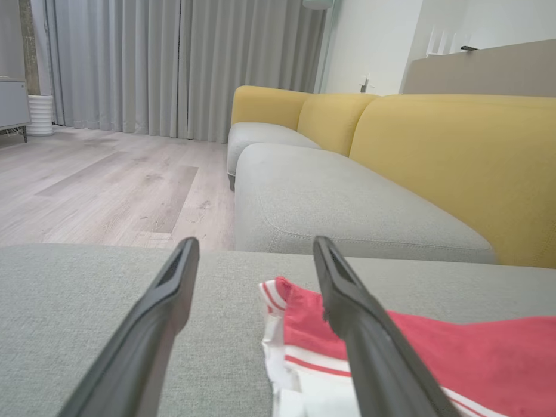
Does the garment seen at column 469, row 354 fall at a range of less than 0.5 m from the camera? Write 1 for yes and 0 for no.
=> 1
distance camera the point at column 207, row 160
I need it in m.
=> 2.53 m
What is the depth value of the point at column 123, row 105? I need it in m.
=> 3.22 m
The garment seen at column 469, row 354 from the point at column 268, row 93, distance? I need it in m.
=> 2.71 m
